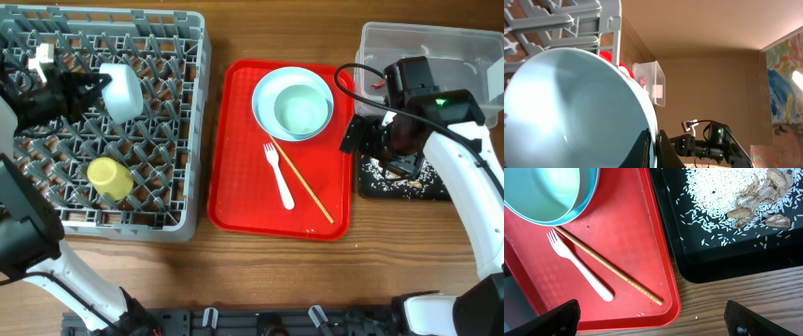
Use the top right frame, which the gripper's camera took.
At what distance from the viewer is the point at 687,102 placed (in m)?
1.118

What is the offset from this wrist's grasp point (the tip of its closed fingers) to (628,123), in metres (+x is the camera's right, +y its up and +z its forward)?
(-0.019, 0.004, 0.022)

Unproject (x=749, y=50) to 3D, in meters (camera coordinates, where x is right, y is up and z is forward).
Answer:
(0.635, 0.226, 1.002)

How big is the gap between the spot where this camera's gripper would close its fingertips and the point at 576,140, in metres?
0.074

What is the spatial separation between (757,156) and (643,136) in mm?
2784

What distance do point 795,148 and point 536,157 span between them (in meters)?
2.978

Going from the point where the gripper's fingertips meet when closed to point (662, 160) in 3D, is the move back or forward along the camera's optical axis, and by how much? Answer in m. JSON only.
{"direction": "back", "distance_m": 0.036}

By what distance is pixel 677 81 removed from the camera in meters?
1.154

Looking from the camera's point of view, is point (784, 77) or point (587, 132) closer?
point (587, 132)

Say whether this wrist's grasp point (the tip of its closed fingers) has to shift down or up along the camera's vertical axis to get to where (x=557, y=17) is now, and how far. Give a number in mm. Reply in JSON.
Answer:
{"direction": "up", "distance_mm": 109}

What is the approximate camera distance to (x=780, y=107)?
2.211 meters

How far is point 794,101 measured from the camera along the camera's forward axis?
2.180m

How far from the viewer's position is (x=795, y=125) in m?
2.132

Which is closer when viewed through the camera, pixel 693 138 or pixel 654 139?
pixel 654 139

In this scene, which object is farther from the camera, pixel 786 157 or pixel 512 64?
pixel 786 157

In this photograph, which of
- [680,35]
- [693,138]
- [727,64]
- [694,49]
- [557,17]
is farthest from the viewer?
[727,64]

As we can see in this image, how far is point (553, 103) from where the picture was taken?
12.0 centimetres

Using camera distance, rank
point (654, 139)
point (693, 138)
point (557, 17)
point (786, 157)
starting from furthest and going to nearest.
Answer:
1. point (786, 157)
2. point (693, 138)
3. point (557, 17)
4. point (654, 139)

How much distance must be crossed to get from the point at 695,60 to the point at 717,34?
1.237ft

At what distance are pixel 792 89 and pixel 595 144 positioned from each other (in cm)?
295.6

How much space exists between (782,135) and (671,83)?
2.107 metres

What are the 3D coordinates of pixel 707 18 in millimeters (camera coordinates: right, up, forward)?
(219, 271, 614)

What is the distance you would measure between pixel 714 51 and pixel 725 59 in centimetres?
14.4

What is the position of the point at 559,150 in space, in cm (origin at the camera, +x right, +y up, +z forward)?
(-7.6, -5.4, 12.1)

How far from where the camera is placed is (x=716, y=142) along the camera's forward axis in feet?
1.710

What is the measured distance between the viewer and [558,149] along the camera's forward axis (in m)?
0.121

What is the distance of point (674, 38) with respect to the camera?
0.800 metres
